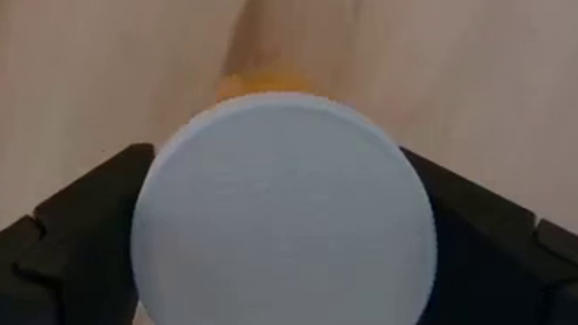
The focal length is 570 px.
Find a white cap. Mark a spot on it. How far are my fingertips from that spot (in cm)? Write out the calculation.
Where the fingertips would meet: at (273, 179), depth ~ 11.0 cm
White cap: at (283, 250), depth ~ 7.7 cm
Forward = object depth - fingertip depth = 7.7 - 11.0 = -3.3 cm
Right of the fingertips ~ -0.1 cm
Down from the fingertips ~ 0.4 cm
Distance = sqrt(forward**2 + right**2 + down**2) = sqrt((-3.3)**2 + (-0.1)**2 + 0.4**2) = 3.3 cm
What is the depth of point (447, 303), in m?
0.081
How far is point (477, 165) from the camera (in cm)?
16.8
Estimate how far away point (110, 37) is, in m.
0.166
